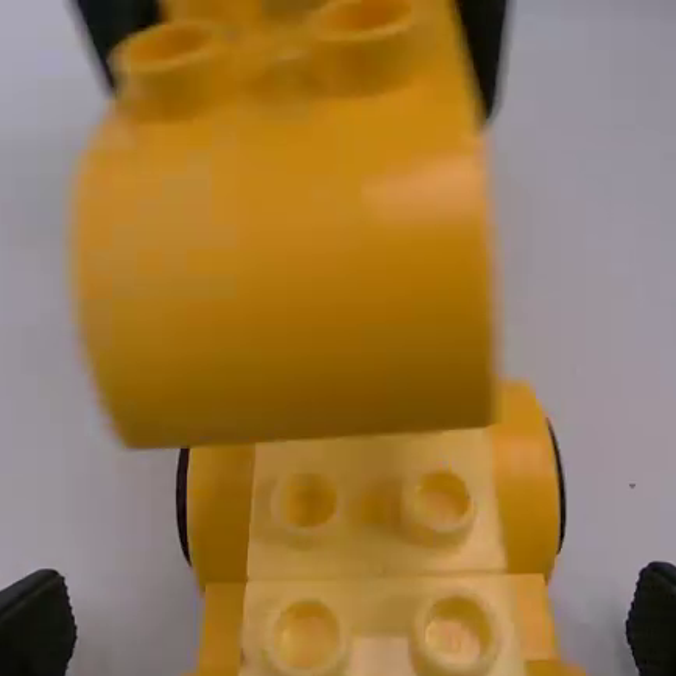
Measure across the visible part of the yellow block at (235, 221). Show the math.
Actual size ≈ 3.1 cm
Edge pixels: (73, 228), (486, 212)
Apparent size = √((486 - 73)² + (228 - 212)²) = 413 px
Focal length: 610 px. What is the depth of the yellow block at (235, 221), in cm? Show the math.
Depth = focal length × actual size / apparent size = 610 × 3.1 / 413 = 4.6 cm
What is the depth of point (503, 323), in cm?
14.9
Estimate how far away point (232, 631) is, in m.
0.081
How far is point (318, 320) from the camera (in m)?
0.045
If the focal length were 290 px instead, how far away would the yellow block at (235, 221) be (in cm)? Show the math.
Depth = focal length × actual size / apparent size = 290 × 3.1 / 413 = 2.2 cm
